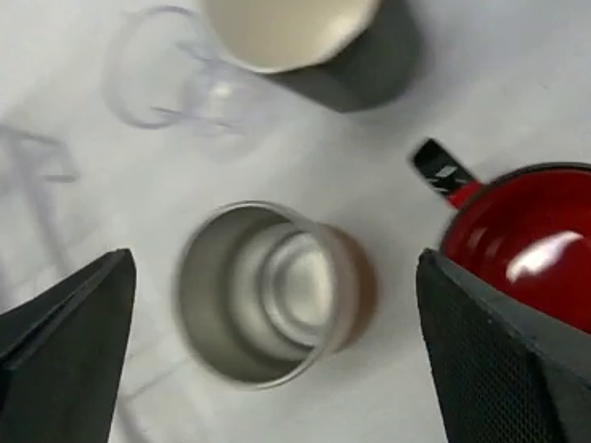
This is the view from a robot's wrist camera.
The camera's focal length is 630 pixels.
Say which is nearer to the lens: the surface at 166,76 or the surface at 583,175.
surface at 583,175
Could you check which is nearer to the camera, the surface at 60,304 or the surface at 269,71?
surface at 60,304
How far away does the surface at 381,134 sit from the point where this was shot? Measure in inches.
12.9
Tell me the distance from the viewpoint to the surface at 240,398. Measure in inches.
13.8
